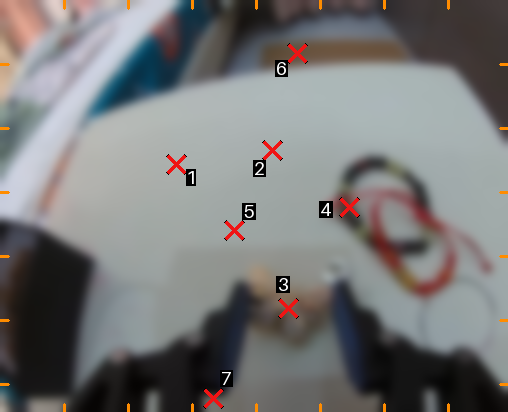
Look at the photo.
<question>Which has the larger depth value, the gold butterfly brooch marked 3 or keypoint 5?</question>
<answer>Keypoint 5.</answer>
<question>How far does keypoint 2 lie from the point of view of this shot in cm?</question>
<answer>18.8 cm.</answer>
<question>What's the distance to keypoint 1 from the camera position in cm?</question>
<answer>20.4 cm.</answer>
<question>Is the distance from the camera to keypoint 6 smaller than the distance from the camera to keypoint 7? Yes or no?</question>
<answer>No.</answer>
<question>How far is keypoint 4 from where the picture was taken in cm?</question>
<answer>14.8 cm.</answer>
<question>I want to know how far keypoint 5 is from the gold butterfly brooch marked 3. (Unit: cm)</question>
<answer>6.2 cm.</answer>
